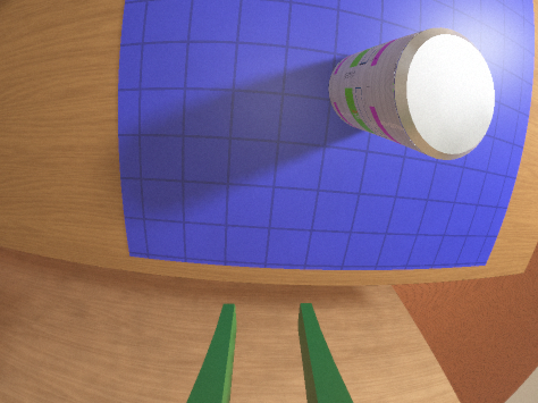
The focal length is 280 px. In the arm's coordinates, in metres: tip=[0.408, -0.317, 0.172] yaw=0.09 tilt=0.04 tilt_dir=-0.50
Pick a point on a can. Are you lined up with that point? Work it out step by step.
Can: pixel (418, 92)
Spot straight below the gripper: (260, 204)
Gap right in the image ~ 0.067 m
Gap up in the image ~ 0.100 m
Image right, in the arm's axes = (cos(yaw), sin(yaw)) = (cos(0.09), sin(0.09)) = (0.996, 0.090)
Image up, in the arm's axes = (-sin(yaw), cos(yaw)) = (-0.090, 0.996)
Move = gap right * image right + gap up * image up = 0.067 * (0.996, 0.090) + 0.100 * (-0.090, 0.996) = (0.058, 0.106) m
Goal = tip + move = (0.408, -0.317) + (0.058, 0.106) = (0.466, -0.211) m
Length of the move = sqrt(0.058**2 + 0.106**2) = 0.121 m
Lined up (within 0.02 m)? 0.121 >= 0.02, so no
